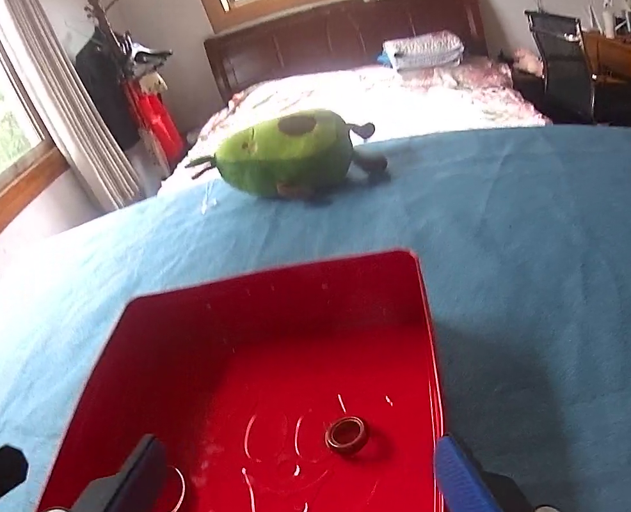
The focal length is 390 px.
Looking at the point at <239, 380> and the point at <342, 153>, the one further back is the point at <342, 153>.
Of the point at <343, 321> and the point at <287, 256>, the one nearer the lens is the point at <343, 321>.
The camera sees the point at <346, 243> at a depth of 41cm.
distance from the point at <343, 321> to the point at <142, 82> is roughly 235cm
